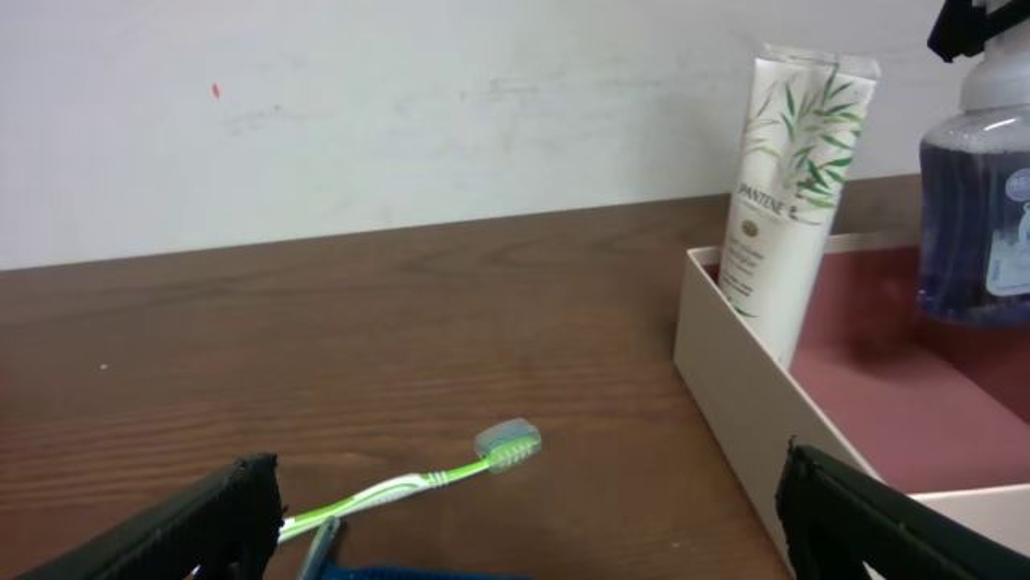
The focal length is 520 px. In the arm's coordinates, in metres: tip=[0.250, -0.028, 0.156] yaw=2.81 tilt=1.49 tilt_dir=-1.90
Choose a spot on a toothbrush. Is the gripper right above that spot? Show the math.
Toothbrush: pixel (509, 442)
Where the gripper would land: below the image
Gap right in the image ≈ -0.010 m
Gap up in the image ≈ 0.162 m
Image right, in the arm's axes = (cos(yaw), sin(yaw)) = (cos(2.81), sin(2.81)) = (-0.946, 0.326)
Image up, in the arm's axes = (-sin(yaw), cos(yaw)) = (-0.326, -0.946)
Move = gap right × image right + gap up × image up = -0.010 × (-0.946, 0.326) + 0.162 × (-0.326, -0.946) = (-0.043, -0.157) m
New position = tip + move = (0.250, -0.028) + (-0.043, -0.157) = (0.207, -0.185) m
Length of the move = √((-0.043)² + (-0.157)²) = 0.163 m
Lined up (within 0.02 m)? 0.163 ≥ 0.02, so no
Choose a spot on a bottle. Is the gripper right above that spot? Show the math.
Bottle: pixel (974, 150)
Where the gripper would land: below the image
Gap right in the image ≈ 0.218 m
Gap up in the image ≈ 0.183 m
Image right, in the arm's axes = (cos(yaw), sin(yaw)) = (cos(2.81), sin(2.81)) = (-0.946, 0.326)
Image up, in the arm's axes = (-sin(yaw), cos(yaw)) = (-0.326, -0.946)
Move = gap right × image right + gap up × image up = 0.218 × (-0.946, 0.326) + 0.183 × (-0.326, -0.946) = (-0.266, -0.102) m
New position = tip + move = (0.250, -0.028) + (-0.266, -0.102) = (-0.016, -0.130) m
Length of the move = √((-0.266)² + (-0.102)²) = 0.285 m
Lined up (within 0.02 m)? 0.285 ≥ 0.02, so no
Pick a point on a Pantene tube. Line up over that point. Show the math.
Pantene tube: pixel (813, 87)
Where the gripper would land: below the image
Gap right in the image ≈ 0.136 m
Gap up in the image ≈ 0.188 m
Image right, in the arm's axes = (cos(yaw), sin(yaw)) = (cos(2.81), sin(2.81)) = (-0.946, 0.326)
Image up, in the arm's axes = (-sin(yaw), cos(yaw)) = (-0.326, -0.946)
Move = gap right × image right + gap up × image up = 0.136 × (-0.946, 0.326) + 0.188 × (-0.326, -0.946) = (-0.190, -0.134) m
New position = tip + move = (0.250, -0.028) + (-0.190, -0.134) = (0.060, -0.162) m
Length of the move = √((-0.190)² + (-0.134)²) = 0.232 m
Already lined up (within 0.02 m)? 0.232 ≥ 0.02, so no
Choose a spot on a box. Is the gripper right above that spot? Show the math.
Box: pixel (903, 392)
Where the gripper would land: below the image
Gap right in the image ≈ 0.252 m
Gap up in the image ≈ 0.198 m
Image right, in the arm's axes = (cos(yaw), sin(yaw)) = (cos(2.81), sin(2.81)) = (-0.946, 0.326)
Image up, in the arm's axes = (-sin(yaw), cos(yaw)) = (-0.326, -0.946)
Move = gap right × image right + gap up × image up = 0.252 × (-0.946, 0.326) + 0.198 × (-0.326, -0.946) = (-0.303, -0.105) m
New position = tip + move = (0.250, -0.028) + (-0.303, -0.105) = (-0.053, -0.133) m
Length of the move = √((-0.303)² + (-0.105)²) = 0.321 m
Lined up (within 0.02 m)? 0.321 ≥ 0.02, so no
